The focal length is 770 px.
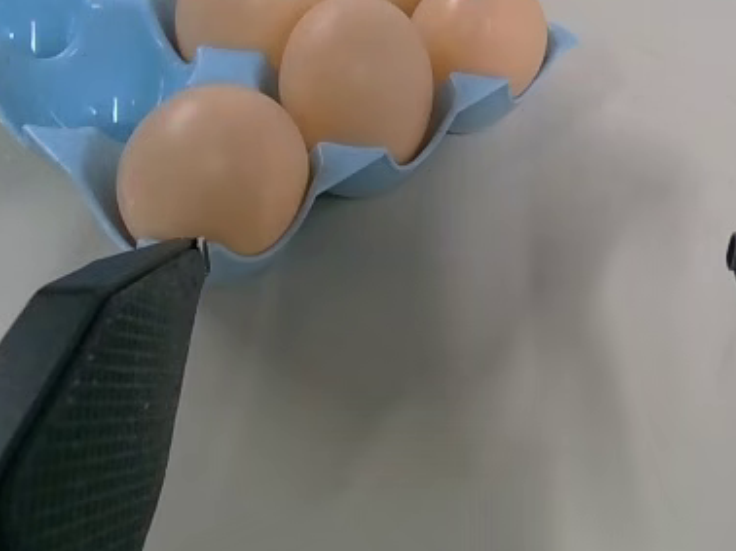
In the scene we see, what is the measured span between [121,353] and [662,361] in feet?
0.443

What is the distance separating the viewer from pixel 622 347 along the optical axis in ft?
0.586

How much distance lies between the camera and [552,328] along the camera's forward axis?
184mm

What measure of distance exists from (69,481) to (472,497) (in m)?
0.103

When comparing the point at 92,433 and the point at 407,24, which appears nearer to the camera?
the point at 92,433

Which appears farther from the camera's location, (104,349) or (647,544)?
(647,544)

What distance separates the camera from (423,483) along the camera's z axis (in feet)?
0.519

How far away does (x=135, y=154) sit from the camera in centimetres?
16.5

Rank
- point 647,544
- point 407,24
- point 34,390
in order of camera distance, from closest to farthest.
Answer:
point 34,390
point 647,544
point 407,24

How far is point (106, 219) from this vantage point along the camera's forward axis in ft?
0.574

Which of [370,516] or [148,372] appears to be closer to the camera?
[148,372]

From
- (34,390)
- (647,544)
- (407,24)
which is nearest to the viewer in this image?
(34,390)

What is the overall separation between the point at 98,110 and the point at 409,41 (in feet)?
0.305

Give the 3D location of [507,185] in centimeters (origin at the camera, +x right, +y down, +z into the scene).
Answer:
(4.0, -2.6, 21.8)

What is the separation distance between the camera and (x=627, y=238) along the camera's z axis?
204 millimetres

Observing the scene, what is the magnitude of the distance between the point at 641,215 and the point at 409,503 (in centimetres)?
10.7

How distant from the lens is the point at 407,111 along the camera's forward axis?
0.188m

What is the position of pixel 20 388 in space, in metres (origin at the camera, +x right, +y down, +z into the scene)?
(-0.028, 0.009, 0.066)

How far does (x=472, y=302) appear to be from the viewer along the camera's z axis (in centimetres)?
19.1

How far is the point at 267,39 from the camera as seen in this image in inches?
8.01

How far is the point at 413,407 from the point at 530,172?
8.7 centimetres

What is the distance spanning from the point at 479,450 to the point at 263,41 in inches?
4.65

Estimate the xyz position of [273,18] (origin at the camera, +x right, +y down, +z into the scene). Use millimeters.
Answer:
(-25, -68, 203)
